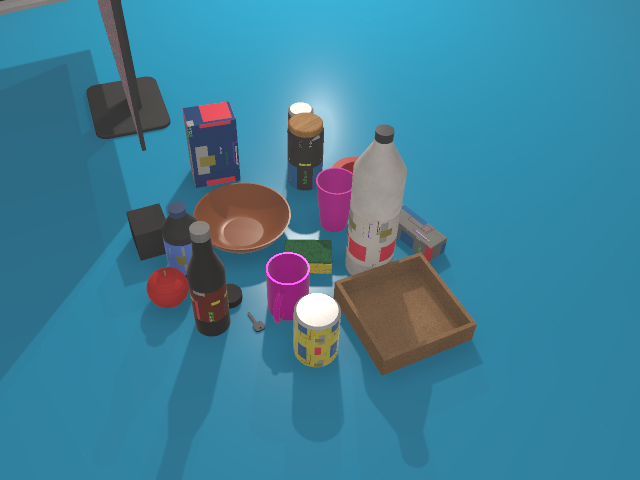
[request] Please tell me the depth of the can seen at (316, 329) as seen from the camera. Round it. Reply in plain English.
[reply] Approximately 100 centimetres.
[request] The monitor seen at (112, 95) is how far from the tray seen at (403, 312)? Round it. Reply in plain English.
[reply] Just about 91 centimetres.
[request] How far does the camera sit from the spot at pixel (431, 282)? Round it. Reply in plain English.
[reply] It's about 118 centimetres away.
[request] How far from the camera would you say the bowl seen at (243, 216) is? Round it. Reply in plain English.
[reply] Roughly 131 centimetres from the viewpoint.
